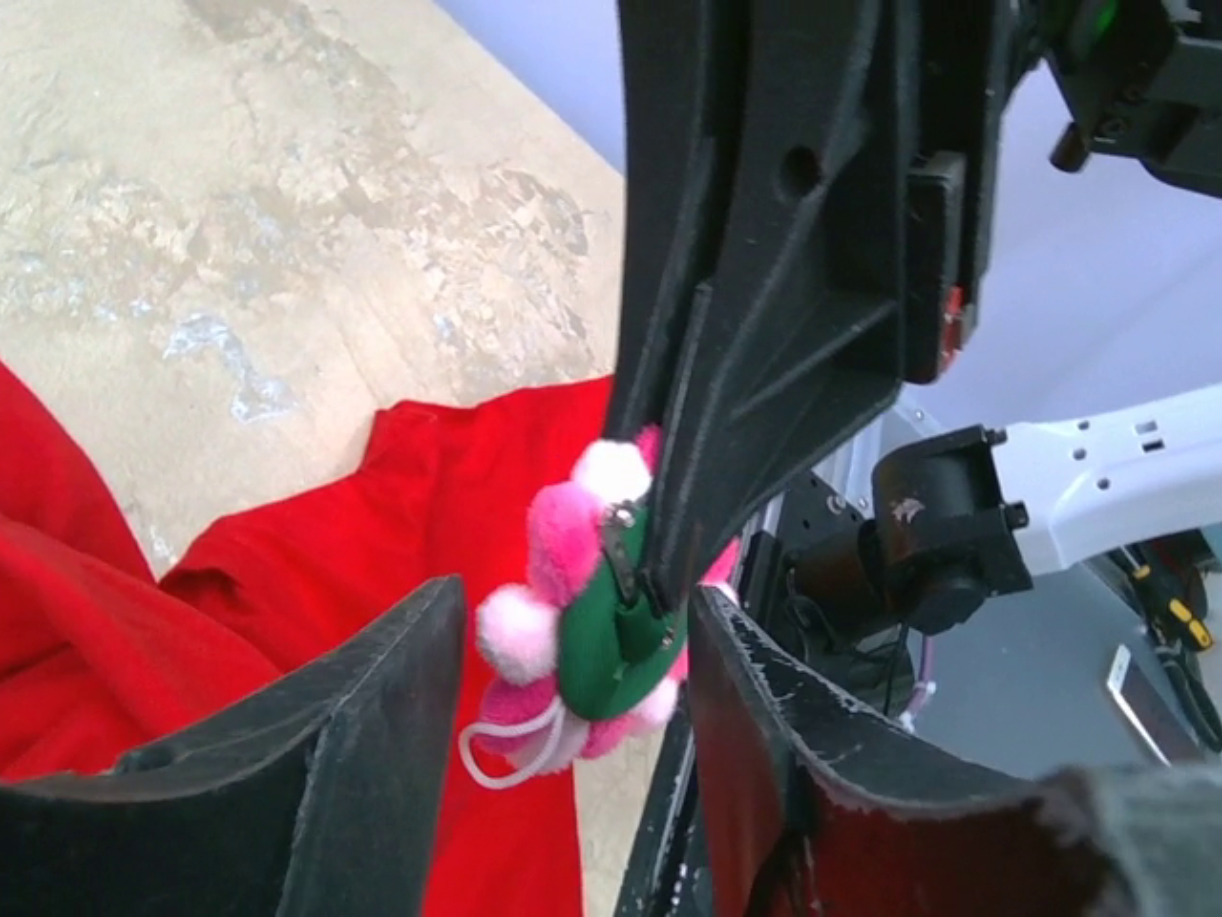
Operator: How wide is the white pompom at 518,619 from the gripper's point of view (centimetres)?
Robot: 1.3 centimeters
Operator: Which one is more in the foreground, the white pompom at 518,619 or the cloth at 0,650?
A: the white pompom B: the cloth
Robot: A: the white pompom
